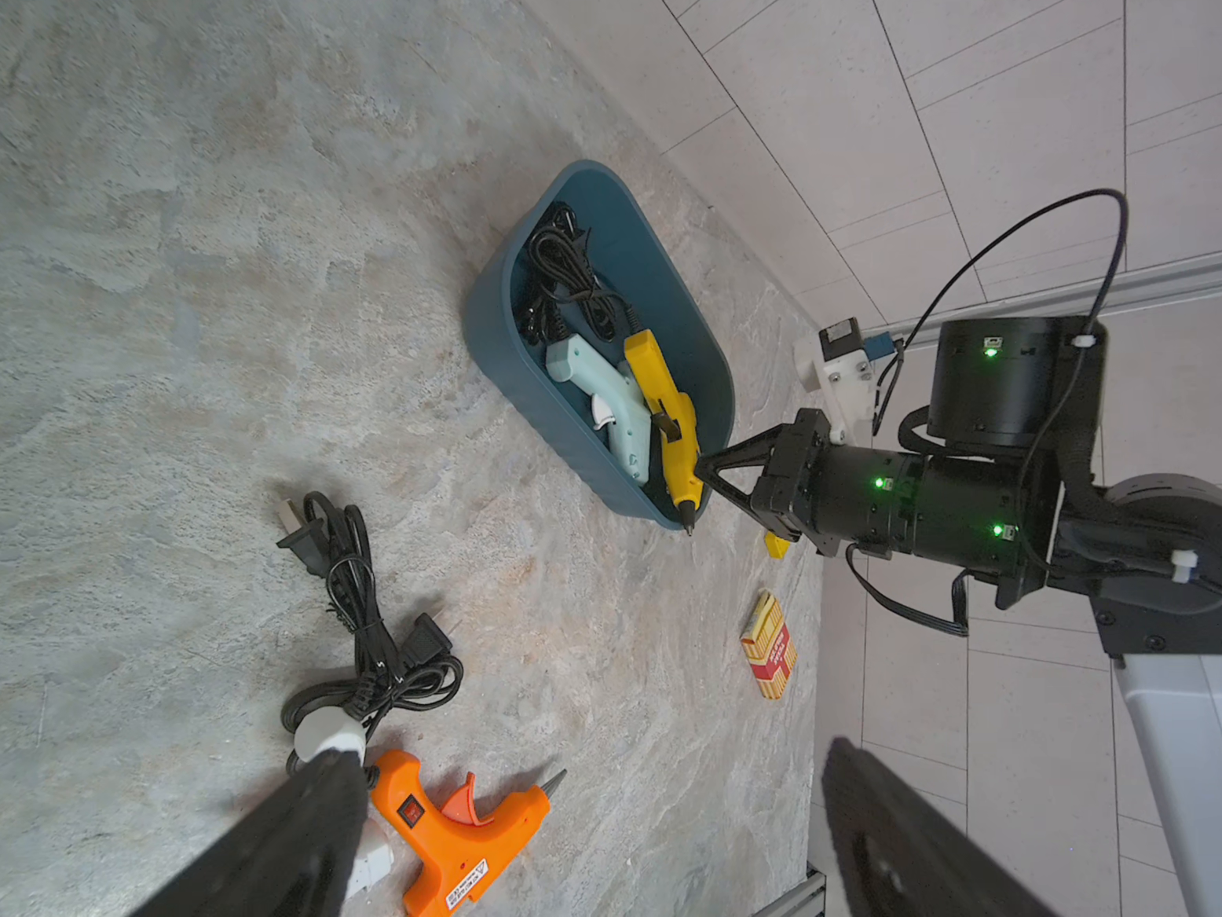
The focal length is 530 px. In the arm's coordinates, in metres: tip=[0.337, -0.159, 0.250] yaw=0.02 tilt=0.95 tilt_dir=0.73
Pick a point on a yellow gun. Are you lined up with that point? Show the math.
Yellow gun: pixel (668, 404)
Where the gripper would land if it went straight down: (243, 616)
Error right in the image ≈ 0.281 m
Error up in the image ≈ 0.131 m
Image right, in the arm's axes = (cos(yaw), sin(yaw)) = (cos(0.02), sin(0.02)) = (1.000, 0.020)
Image up, in the arm's axes = (-sin(yaw), cos(yaw)) = (-0.020, 1.000)
Move = error right × image right + error up × image up = 0.281 × (1.000, 0.020) + 0.131 × (-0.020, 1.000) = (0.278, 0.137) m
Target = tip + move = (0.337, -0.159) + (0.278, 0.137) = (0.615, -0.022) m
Length of the move = √(0.278² + 0.137²) = 0.310 m
Lined up (within 0.02 m)? 0.310 ≥ 0.02, so no
